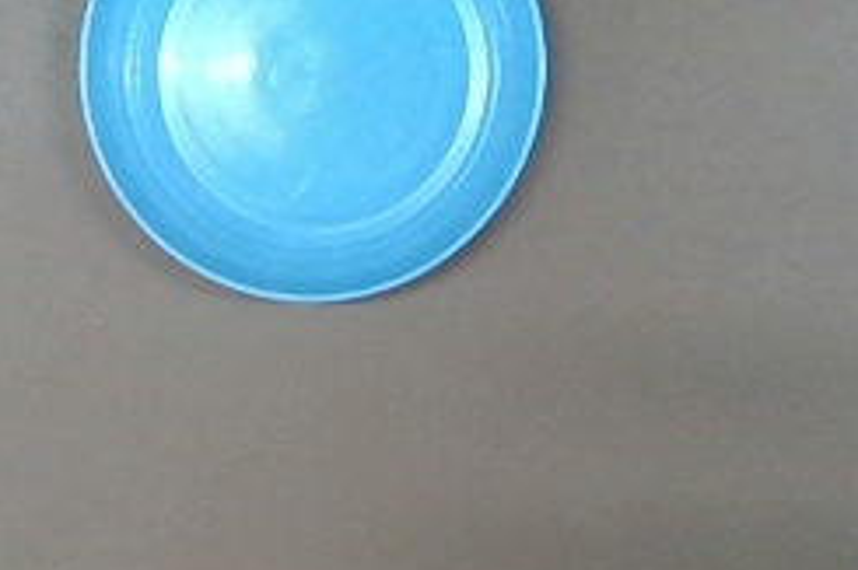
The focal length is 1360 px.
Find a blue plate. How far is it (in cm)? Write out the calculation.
Location: (313, 26)
Edge pixels: (82, 66), (544, 66)
Apparent size = 544 − 82 = 462 px
Real size ≈ 19.8 cm
Depth = focal length × real size / apparent size = 1360 × 19.8 / 462 = 58.3 cm
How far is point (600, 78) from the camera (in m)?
0.598
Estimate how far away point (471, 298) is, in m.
0.613
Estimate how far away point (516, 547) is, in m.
0.627
